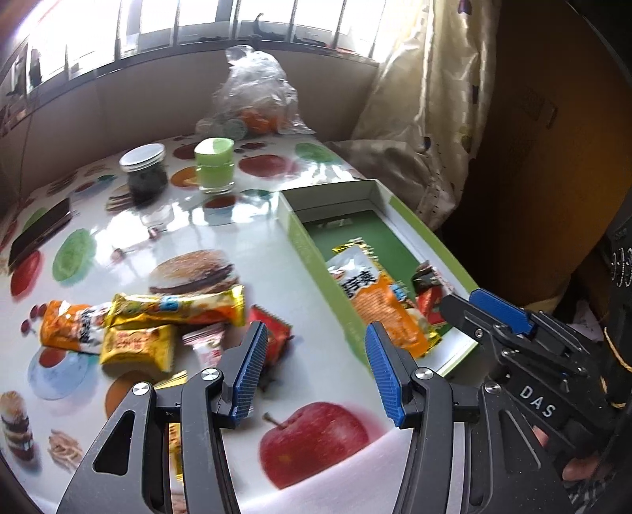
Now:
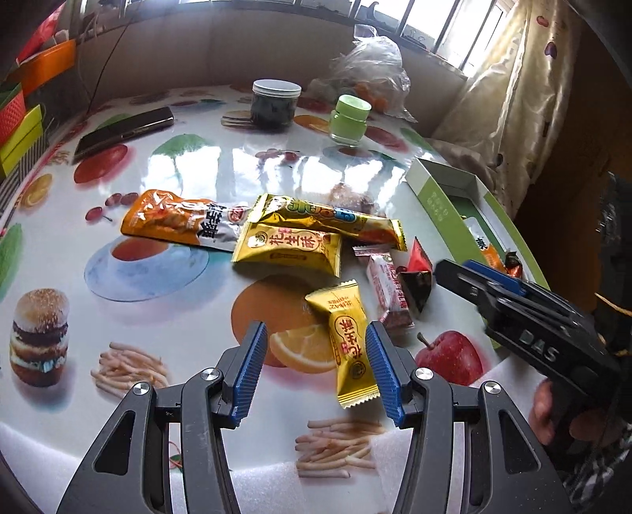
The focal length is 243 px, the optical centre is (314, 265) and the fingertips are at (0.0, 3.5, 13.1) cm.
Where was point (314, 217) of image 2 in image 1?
[146, 313]
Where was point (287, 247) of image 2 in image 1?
[123, 351]
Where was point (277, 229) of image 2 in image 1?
[117, 334]
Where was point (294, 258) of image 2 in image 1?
[133, 358]
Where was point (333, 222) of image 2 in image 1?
[161, 314]
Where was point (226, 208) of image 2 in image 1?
[94, 312]
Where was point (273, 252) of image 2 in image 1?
[117, 356]
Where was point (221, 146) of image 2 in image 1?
[101, 238]
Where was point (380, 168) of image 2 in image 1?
[253, 210]
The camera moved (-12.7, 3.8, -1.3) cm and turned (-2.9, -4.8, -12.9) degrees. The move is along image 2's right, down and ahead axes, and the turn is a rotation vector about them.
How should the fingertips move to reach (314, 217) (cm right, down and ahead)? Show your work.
In image 1: (146, 313)
Lens distortion: too large to triangulate
Depth ≈ 18.4 cm
Right of the camera = (x - centre x) × depth / focal length = (314 - 314) × 18.4 / 243 = 0.0 cm
Down from the camera = (y - centre y) × depth / focal length = (217 - 265) × 18.4 / 243 = -3.6 cm
From the fingertips = (right, down, depth) - fingertips = (0.0, -3.6, 18.4) - (0.0, 3.5, 13.1) = (0.0, -7.1, 5.3) cm
Between the fingers? no
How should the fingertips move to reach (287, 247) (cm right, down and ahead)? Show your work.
In image 1: (123, 351)
Lens distortion: too large to triangulate
Depth ≈ 16.3 cm
Right of the camera = (x - centre x) × depth / focal length = (287 - 314) × 16.3 / 243 = -1.8 cm
Down from the camera = (y - centre y) × depth / focal length = (247 - 265) × 16.3 / 243 = -1.2 cm
From the fingertips = (right, down, depth) - fingertips = (-1.8, -1.2, 16.3) - (0.0, 3.5, 13.1) = (-1.8, -4.7, 3.2) cm
Between the fingers? no
